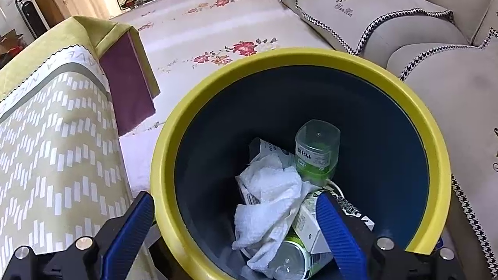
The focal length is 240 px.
What is the longest measurement of the green-labelled bottle in cm? Digits only.
8

what is distance between the white cloth at (272,209) and the green-labelled bottle at (314,156)
Answer in cm. Digits only.
8

Depth comparison between the green-labelled bottle and the can: which is farther?
green-labelled bottle

